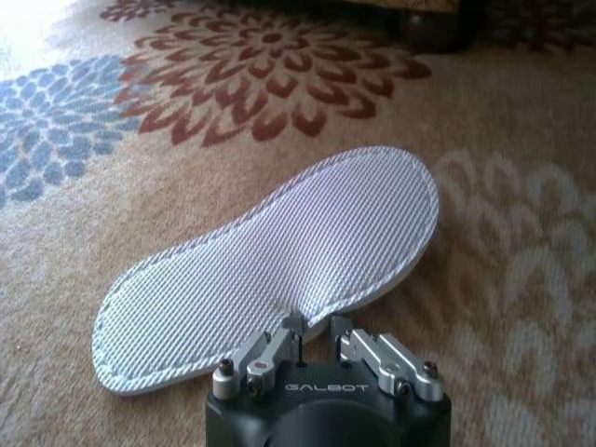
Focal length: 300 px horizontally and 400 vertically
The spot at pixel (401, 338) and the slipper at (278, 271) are 0.098 m apart.
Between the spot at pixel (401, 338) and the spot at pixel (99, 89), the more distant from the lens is the spot at pixel (99, 89).
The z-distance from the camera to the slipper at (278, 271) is 0.234 m.
